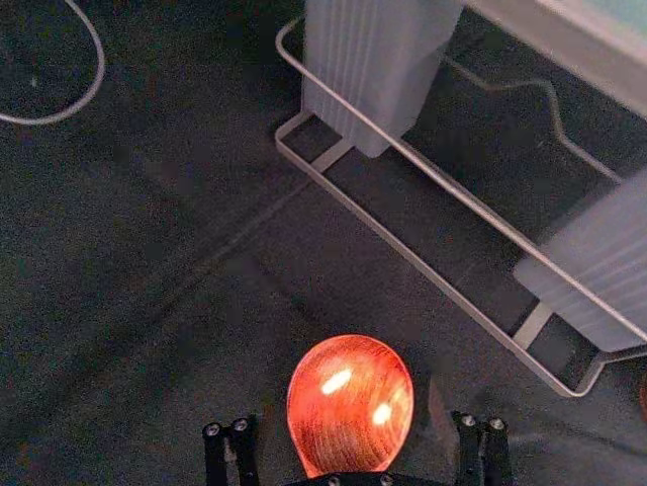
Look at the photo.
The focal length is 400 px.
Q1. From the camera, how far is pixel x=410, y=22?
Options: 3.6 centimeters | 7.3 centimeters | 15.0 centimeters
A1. 15.0 centimeters

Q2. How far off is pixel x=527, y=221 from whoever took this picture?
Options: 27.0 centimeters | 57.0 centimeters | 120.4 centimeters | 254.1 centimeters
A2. 27.0 centimeters

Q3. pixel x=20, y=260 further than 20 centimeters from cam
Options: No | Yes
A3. Yes

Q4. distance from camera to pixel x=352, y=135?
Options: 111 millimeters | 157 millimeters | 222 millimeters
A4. 222 millimeters

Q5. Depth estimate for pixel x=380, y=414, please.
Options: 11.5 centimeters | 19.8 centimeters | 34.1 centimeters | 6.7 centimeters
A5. 19.8 centimeters

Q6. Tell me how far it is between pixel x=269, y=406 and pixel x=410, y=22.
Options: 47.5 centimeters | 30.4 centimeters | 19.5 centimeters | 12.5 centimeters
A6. 19.5 centimeters

